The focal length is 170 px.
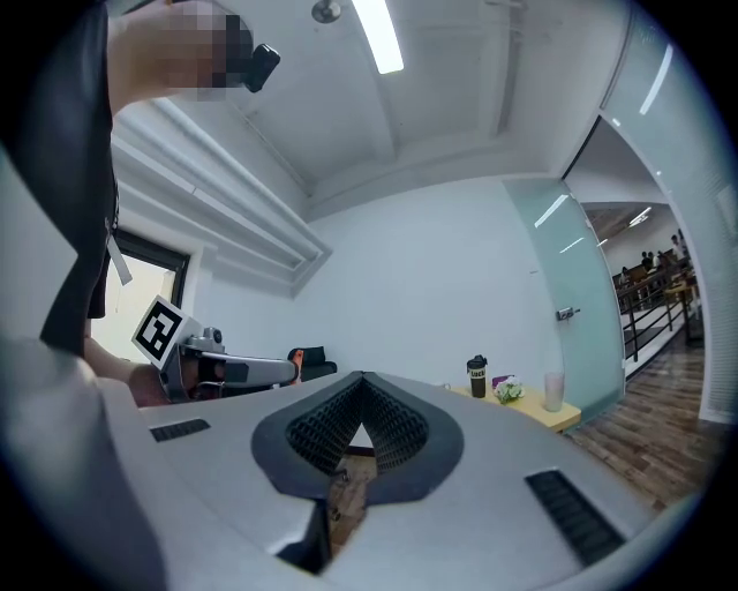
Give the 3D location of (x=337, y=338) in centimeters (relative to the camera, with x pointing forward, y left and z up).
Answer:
(157.3, 28.6, -44.2)

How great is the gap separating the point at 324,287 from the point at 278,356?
804 millimetres

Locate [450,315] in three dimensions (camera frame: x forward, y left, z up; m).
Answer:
(1.314, -0.661, -0.196)

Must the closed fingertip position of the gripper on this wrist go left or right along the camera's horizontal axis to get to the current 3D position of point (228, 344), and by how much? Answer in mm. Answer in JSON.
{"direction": "left", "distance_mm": 1025}

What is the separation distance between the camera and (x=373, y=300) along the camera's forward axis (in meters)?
1.546

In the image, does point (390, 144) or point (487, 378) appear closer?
point (487, 378)

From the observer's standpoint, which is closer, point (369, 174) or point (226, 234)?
point (226, 234)

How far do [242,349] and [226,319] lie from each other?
0.269m

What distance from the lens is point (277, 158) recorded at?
1670mm

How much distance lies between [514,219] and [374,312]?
62.50 inches

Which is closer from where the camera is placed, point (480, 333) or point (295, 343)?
point (480, 333)

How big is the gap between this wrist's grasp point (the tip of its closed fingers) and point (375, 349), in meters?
1.413

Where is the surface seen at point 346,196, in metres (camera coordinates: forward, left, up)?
(2.089, 0.279, 1.226)

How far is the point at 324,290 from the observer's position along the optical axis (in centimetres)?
172.7

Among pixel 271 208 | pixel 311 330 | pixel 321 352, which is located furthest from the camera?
pixel 311 330

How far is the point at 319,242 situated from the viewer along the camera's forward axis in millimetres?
1623

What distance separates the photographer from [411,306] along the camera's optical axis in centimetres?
143.0

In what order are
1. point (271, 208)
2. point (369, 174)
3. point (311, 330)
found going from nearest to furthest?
point (271, 208) → point (311, 330) → point (369, 174)

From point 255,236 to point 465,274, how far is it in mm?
1803

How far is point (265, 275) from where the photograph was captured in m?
1.519

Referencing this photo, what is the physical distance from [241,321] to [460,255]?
1900mm

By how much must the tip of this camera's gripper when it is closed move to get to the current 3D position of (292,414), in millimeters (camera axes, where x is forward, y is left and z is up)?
(-47, 24, 2)

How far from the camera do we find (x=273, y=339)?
1.482m

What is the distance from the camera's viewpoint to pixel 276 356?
4.805ft

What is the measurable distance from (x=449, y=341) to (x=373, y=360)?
0.650 m

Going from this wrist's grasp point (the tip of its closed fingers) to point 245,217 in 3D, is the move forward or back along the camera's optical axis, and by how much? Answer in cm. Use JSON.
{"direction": "forward", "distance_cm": 94.7}

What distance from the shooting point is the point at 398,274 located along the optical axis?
1.524 meters
